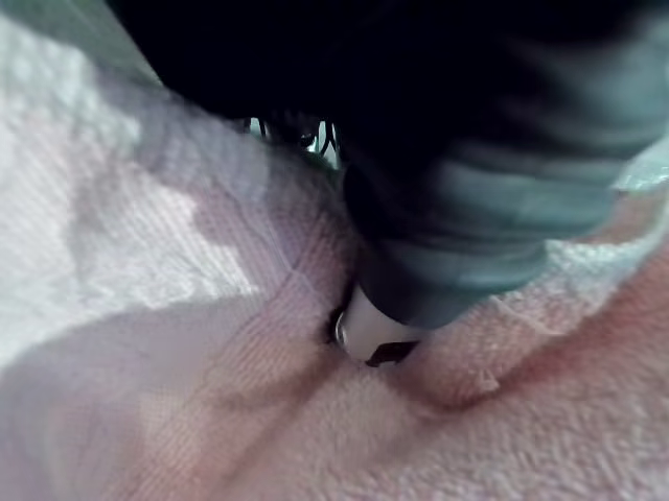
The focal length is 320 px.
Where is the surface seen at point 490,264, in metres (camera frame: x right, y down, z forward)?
(0.038, 0.001, 0.082)

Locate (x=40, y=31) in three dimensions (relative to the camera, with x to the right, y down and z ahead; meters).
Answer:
(-0.111, -0.084, 0.113)

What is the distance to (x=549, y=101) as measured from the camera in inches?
1.72

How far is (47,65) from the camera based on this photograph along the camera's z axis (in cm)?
11.2

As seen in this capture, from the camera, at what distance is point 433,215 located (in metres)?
0.063

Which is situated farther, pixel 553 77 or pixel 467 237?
pixel 467 237

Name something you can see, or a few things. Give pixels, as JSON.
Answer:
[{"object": "cloth", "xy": [209, 397]}]

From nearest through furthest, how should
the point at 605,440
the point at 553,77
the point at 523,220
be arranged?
the point at 553,77 → the point at 523,220 → the point at 605,440

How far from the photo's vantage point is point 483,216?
6.1 centimetres

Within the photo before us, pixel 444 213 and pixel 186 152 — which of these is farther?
pixel 186 152

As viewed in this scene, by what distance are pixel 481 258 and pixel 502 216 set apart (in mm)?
18

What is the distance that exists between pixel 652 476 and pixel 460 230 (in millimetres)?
62

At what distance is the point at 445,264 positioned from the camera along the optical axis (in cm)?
7.6

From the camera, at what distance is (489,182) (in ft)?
0.178

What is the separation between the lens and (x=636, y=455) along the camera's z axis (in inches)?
3.32

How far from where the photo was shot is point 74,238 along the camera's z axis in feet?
0.345

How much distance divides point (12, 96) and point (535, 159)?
163 mm

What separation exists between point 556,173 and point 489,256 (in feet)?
0.093
